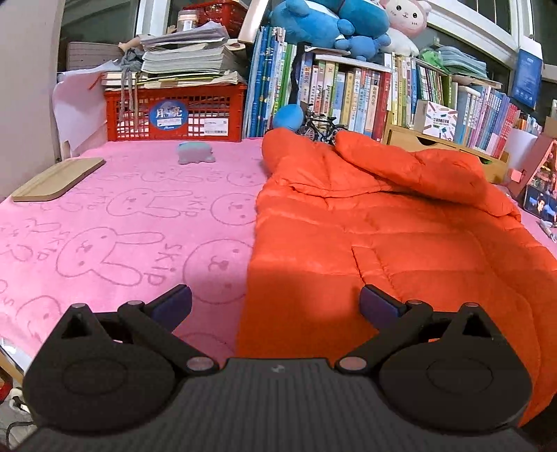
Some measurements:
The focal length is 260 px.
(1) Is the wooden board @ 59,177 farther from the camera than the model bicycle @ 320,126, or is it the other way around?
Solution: model bicycle
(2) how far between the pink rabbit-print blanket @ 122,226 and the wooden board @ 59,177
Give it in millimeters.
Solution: 235
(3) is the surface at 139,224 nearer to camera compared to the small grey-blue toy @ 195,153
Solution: yes
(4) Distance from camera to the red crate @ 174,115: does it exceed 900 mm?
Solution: no
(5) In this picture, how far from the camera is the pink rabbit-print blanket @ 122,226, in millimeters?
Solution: 231
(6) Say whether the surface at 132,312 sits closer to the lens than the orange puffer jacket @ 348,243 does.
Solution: yes
